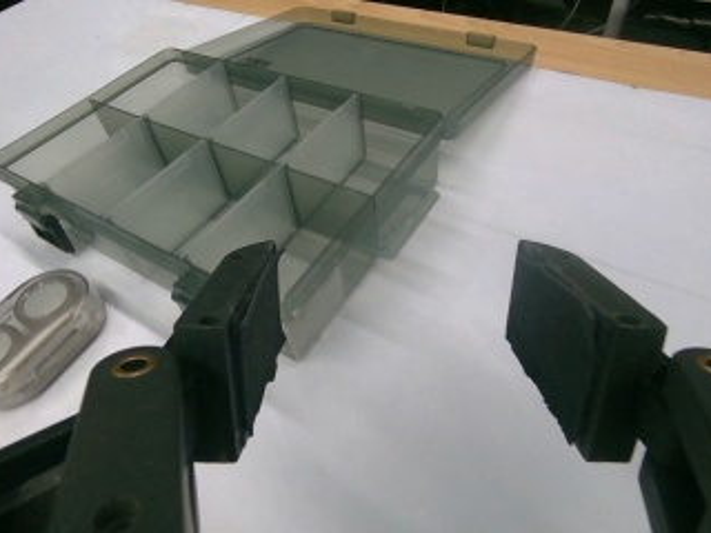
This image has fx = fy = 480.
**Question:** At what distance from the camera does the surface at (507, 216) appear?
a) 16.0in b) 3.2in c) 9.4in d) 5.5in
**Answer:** c

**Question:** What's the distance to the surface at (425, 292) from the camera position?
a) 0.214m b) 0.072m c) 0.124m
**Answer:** a

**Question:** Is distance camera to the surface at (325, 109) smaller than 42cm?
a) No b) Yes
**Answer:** b

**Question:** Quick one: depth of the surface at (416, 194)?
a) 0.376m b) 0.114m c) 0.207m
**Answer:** c

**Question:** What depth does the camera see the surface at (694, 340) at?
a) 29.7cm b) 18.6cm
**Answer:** b

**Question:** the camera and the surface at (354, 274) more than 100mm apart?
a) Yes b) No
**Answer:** a

